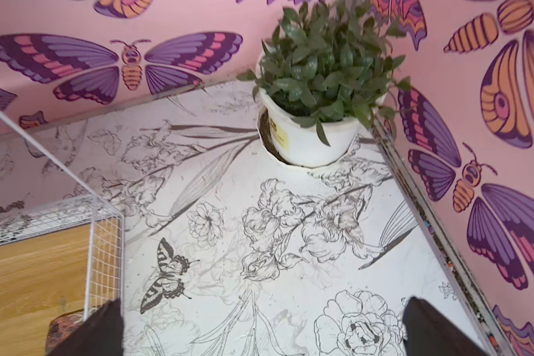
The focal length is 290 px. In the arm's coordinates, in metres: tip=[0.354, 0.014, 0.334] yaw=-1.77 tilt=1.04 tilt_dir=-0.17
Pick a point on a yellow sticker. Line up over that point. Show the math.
Yellow sticker: at (278, 134)
Spot straight below the gripper: (277, 347)
Offset right in the image ≈ 0.005 m
Offset up in the image ≈ 0.240 m
Image right, in the arm's axes = (cos(yaw), sin(yaw)) = (cos(-1.77), sin(-1.77)) = (-0.198, -0.980)
Image up, in the arm's axes = (-sin(yaw), cos(yaw)) = (0.980, -0.198)
Move = offset right × image right + offset up × image up = 0.005 × (-0.198, -0.980) + 0.240 × (0.980, -0.198) = (0.234, -0.052) m
Target = tip + move = (0.354, 0.014) + (0.234, -0.052) = (0.588, -0.038) m
Length of the move = √(0.234² + (-0.052)²) = 0.240 m
Lined up before moving (within 0.02 m)? 0.240 ≥ 0.02, so no
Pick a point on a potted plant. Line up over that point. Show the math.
Potted plant: at (324, 79)
Spot straight below the gripper: (277, 347)
Offset right in the image ≈ 0.054 m
Offset up in the image ≈ 0.218 m
Image right, in the arm's axes = (cos(yaw), sin(yaw)) = (cos(-1.77), sin(-1.77)) = (-0.198, -0.980)
Image up, in the arm's axes = (-sin(yaw), cos(yaw)) = (0.980, -0.198)
Move = offset right × image right + offset up × image up = 0.054 × (-0.198, -0.980) + 0.218 × (0.980, -0.198) = (0.203, -0.096) m
Target = tip + move = (0.354, 0.014) + (0.203, -0.096) = (0.557, -0.082) m
Length of the move = √(0.203² + (-0.096)²) = 0.225 m
Lined up before moving (within 0.02 m)? 0.225 ≥ 0.02, so no
